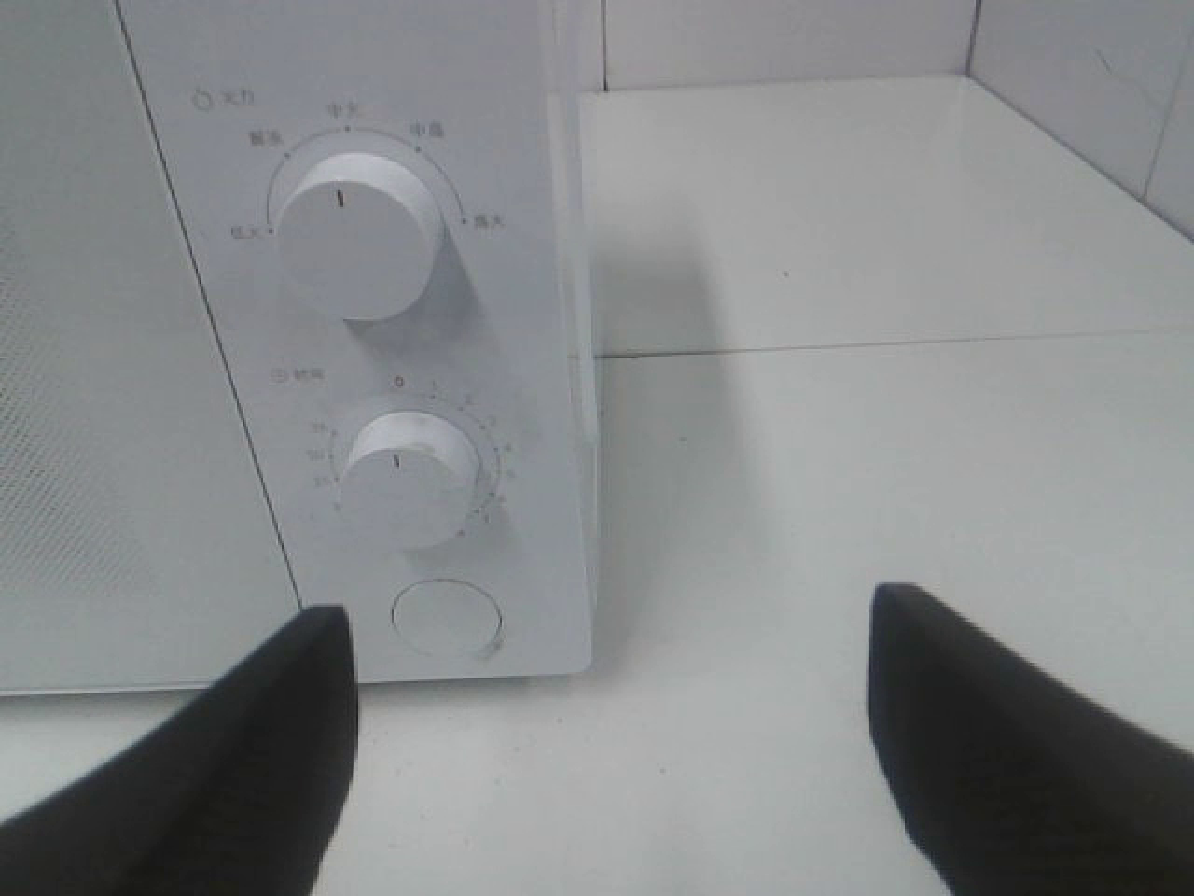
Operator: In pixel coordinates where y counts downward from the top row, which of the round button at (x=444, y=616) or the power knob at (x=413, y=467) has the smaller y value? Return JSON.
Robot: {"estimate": "the power knob"}
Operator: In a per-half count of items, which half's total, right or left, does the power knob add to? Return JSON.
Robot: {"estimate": "left"}
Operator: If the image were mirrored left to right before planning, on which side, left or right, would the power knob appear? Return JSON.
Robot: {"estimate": "right"}
